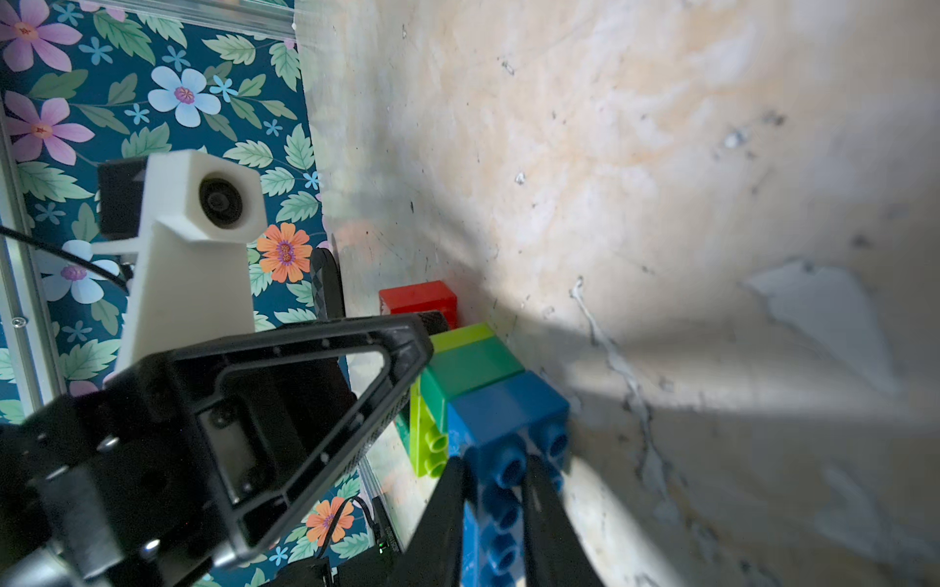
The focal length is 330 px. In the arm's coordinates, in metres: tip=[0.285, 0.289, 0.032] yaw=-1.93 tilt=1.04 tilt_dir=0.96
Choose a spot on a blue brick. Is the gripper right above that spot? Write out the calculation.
Blue brick: pixel (503, 411)
Where the gripper would land: (551, 441)
Error right in the image ≈ -0.001 m
Error up in the image ≈ 0.016 m
Image right, in the arm's axes = (cos(yaw), sin(yaw)) = (cos(-1.93), sin(-1.93)) = (-0.352, -0.936)
Image up, in the arm's axes = (-sin(yaw), cos(yaw)) = (0.936, -0.352)
Move = error right × image right + error up × image up = -0.001 × (-0.352, -0.936) + 0.016 × (0.936, -0.352) = (0.015, -0.005) m
Target = tip + move = (0.285, 0.289) + (0.015, -0.005) = (0.300, 0.284) m
Distance to move = √(0.015² + (-0.005)²) = 0.016 m
Lined up (within 0.02 m)? 0.016 < 0.02, so yes
